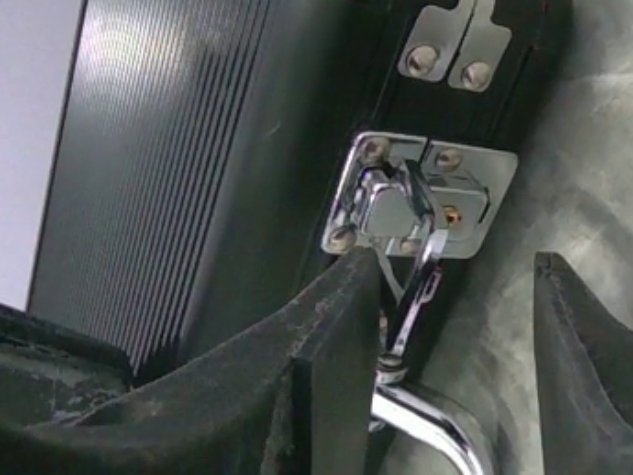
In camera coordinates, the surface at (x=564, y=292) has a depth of 11.3cm.
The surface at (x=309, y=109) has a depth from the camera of 15.0cm.
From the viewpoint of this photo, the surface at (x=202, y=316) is 18.3cm away.
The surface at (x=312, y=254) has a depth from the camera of 16.6cm.
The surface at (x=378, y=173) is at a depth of 15.4cm.
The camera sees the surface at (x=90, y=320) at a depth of 27.9cm.
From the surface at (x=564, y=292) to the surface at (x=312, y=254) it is 6.5cm.
